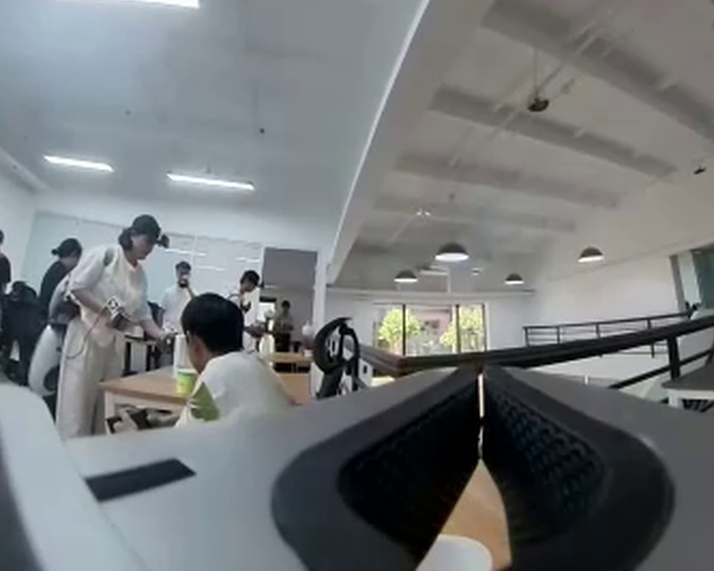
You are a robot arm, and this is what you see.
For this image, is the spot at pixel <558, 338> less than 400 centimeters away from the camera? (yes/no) no
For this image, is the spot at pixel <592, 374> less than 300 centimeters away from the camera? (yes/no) no
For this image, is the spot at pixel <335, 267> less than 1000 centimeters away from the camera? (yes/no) yes
